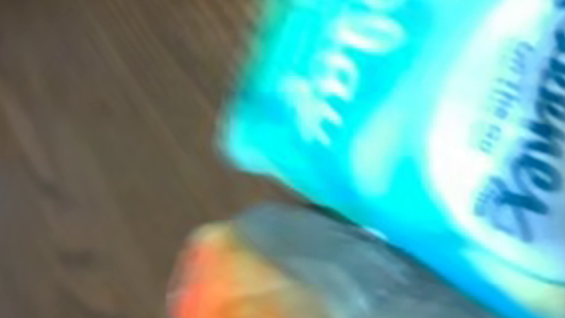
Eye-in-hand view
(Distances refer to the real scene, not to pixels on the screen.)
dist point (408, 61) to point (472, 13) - 1 cm.
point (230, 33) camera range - 17 cm.
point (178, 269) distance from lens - 19 cm.
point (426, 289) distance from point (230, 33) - 11 cm.
